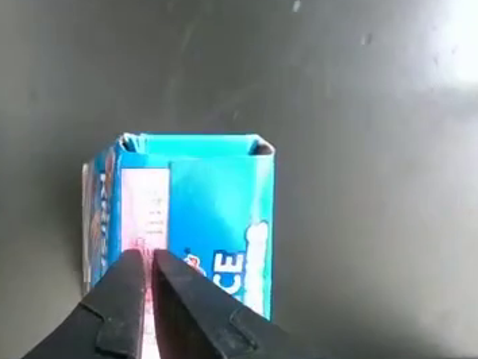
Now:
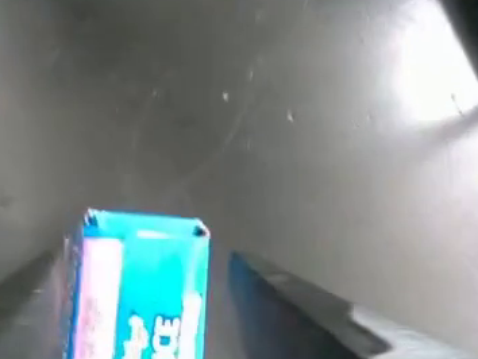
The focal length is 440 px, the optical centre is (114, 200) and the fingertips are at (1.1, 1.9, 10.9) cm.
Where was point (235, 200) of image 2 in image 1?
[286, 128]
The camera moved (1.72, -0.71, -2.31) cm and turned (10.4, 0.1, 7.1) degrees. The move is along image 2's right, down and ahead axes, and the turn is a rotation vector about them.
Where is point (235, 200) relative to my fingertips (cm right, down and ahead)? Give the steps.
Same point in image 1: (286, 128)
Lens distortion: small
Without the rotation = (286, 128) rotated by (-10.4, -0.1, -7.1) degrees = (277, 188)
Parallax in x = 277 - 235 = 42 px
Pixels from centre = 277 - 114 = 163 px
Depth = (focal length · move right - pixels from centre · move ahead) / parallax = (440 · 1.72 - 163 · (-2.31)) / 42 = (756.8 - (-376.53)) / 42 = 1133.33 / 42 = 27.0 cm
Right of the camera = (x - centre x) · depth / focal length = (235 - 114) · 27.0 / 440 = 7.4 cm
Down from the camera = (y - centre y) · depth / focal length = (200 - 200) · 27.0 / 440 = 0.0 cm
Offset = (right, down, depth) - fingertips = (7.4, 0.0, 27.0) - (1.1, 1.9, 10.9) = (6.3, -1.9, 16.1) cm
Between the fingers? no
